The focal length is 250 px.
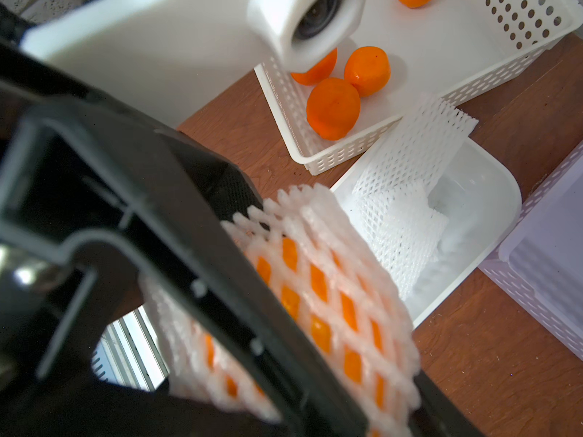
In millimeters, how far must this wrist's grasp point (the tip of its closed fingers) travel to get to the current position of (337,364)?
39

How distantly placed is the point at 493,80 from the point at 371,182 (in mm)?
196

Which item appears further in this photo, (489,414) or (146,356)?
(146,356)

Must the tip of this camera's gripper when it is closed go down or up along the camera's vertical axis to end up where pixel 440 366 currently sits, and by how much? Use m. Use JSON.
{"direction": "down", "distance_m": 0.120}

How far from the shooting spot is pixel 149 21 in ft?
0.216

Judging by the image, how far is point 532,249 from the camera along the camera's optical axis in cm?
29.3

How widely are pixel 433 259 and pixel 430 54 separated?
27.1 centimetres

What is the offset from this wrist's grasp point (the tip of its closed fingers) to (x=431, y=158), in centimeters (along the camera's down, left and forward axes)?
(-11.2, -15.5, 17.4)

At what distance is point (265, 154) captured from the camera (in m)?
0.383

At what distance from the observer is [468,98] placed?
0.318 meters

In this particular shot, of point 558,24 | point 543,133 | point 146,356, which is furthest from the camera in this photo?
point 146,356

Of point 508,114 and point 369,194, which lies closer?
point 369,194

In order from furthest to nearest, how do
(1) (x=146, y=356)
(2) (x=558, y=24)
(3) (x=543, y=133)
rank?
(1) (x=146, y=356)
(3) (x=543, y=133)
(2) (x=558, y=24)

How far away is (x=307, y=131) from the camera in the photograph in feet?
1.207

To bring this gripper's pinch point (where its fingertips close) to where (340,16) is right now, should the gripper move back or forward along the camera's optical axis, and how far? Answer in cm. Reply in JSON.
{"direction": "back", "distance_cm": 2.4}

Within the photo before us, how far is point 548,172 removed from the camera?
29.9 centimetres

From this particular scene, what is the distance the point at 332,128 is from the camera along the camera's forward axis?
317mm

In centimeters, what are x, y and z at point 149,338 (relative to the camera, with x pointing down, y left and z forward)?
(17.3, 22.0, 38.7)

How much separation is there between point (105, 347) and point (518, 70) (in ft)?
2.285

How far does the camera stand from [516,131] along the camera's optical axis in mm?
312

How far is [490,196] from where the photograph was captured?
0.278m

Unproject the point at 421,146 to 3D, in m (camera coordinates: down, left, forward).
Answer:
(-0.075, -0.145, 0.268)

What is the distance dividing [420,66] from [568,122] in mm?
194

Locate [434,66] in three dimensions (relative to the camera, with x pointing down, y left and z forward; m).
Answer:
(-0.201, -0.203, 0.340)

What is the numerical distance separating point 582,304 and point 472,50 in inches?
12.82

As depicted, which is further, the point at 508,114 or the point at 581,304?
the point at 508,114
